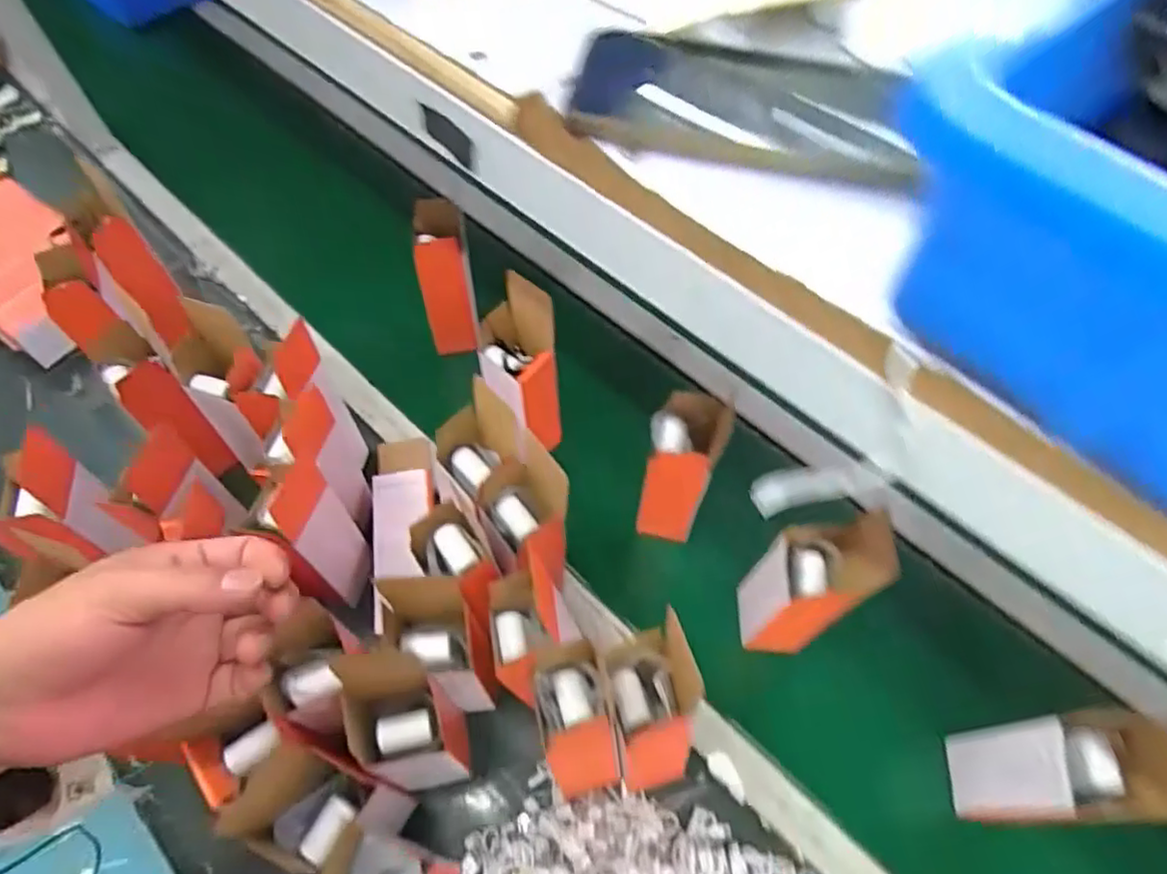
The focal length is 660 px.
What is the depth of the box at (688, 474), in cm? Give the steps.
Edges: (705, 393), (645, 536)
True size: about 16.3 cm
Apparent size = sqrt((705 - 645)^2 + (536 - 393)^2) = 155 px
Distance from the camera = focal length * true size / apparent size = 660 * 16.3 / 155 = 69.4 cm
